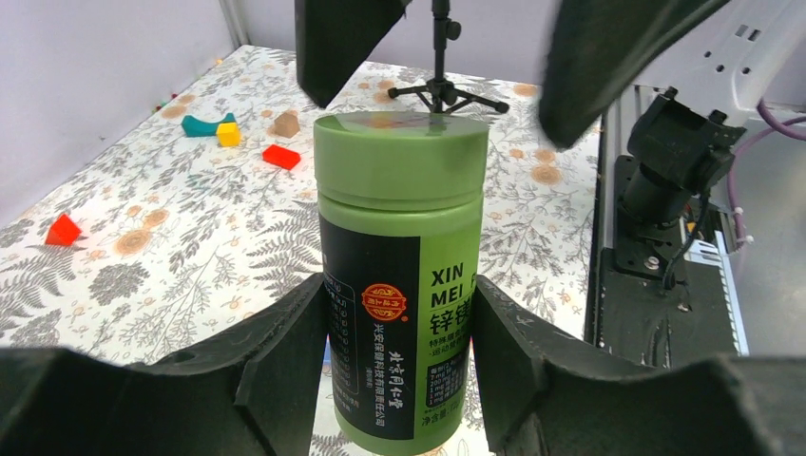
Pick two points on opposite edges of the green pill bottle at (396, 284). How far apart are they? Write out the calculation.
Physical size ~ 4.4 cm
Edge pixels: (325, 284), (474, 284)
Apparent size = 474 - 325 = 149 px
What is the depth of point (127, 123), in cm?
67.4
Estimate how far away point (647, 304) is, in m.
0.412
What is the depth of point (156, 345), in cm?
40.3
